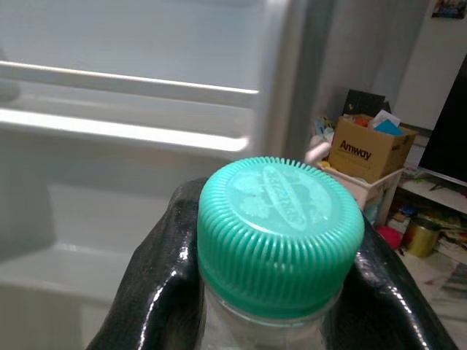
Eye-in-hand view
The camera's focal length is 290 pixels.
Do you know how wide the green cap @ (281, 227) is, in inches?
1.4 in.

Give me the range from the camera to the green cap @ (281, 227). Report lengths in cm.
5.7 cm.

